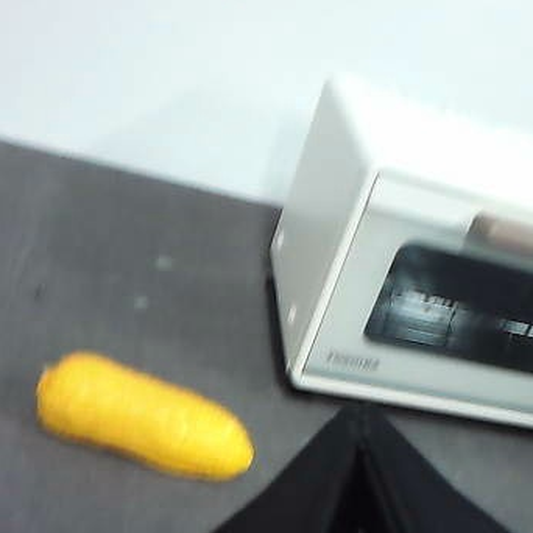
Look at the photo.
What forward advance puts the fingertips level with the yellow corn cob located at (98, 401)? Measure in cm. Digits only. 26.7
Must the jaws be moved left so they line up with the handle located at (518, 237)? No.
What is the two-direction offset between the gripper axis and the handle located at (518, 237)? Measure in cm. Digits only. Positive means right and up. [10.3, -6.1]
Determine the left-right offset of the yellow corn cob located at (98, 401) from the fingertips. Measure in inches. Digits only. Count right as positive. -6.1
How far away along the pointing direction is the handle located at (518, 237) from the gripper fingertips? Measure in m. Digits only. 0.336
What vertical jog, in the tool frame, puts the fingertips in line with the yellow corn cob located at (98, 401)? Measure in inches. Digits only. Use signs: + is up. -5.6
